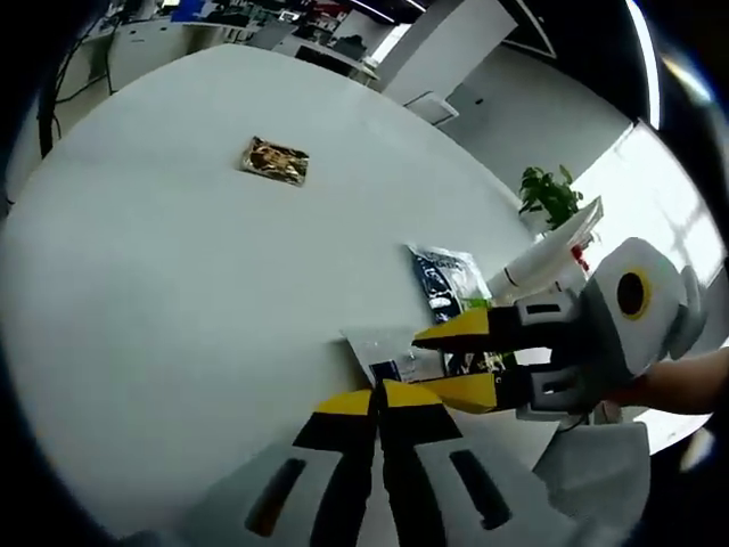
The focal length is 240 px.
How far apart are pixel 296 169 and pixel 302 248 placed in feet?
0.315

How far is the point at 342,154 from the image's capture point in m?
0.276

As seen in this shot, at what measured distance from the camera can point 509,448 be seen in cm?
15.7

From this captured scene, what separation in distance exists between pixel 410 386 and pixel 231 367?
8.6 cm

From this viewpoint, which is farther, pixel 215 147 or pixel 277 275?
pixel 215 147

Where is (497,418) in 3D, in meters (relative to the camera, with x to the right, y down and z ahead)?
(0.118, 0.136, 0.170)

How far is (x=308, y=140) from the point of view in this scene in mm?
253

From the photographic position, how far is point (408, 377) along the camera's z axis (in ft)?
0.484

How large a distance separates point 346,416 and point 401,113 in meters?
0.890

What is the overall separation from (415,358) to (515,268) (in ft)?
0.621

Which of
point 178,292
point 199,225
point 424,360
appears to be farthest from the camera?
point 424,360

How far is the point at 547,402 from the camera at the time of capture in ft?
0.303

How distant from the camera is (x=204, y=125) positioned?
0.563 ft

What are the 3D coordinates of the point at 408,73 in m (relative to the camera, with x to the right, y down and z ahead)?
(0.418, -2.176, 1.946)

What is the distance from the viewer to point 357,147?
311mm

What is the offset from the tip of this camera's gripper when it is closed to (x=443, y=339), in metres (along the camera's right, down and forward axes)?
(0.048, -0.009, 0.016)

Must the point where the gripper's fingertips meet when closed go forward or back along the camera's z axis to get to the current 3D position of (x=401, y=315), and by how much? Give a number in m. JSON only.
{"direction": "forward", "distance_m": 0.054}

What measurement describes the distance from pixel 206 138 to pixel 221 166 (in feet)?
0.177

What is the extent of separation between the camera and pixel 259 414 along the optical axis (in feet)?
0.299

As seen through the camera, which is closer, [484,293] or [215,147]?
[215,147]

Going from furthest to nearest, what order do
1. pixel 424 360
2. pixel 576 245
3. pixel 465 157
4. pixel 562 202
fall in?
pixel 465 157
pixel 562 202
pixel 576 245
pixel 424 360

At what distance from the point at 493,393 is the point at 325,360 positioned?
0.096m

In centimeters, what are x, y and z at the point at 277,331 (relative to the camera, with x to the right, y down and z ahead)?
(-5.0, 3.2, 12.1)

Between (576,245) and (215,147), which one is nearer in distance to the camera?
(215,147)

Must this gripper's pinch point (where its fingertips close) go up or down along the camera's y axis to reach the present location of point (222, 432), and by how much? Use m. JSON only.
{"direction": "down", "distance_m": 0.022}

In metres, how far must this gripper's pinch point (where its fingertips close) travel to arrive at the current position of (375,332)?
0.034

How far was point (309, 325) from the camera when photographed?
0.134m
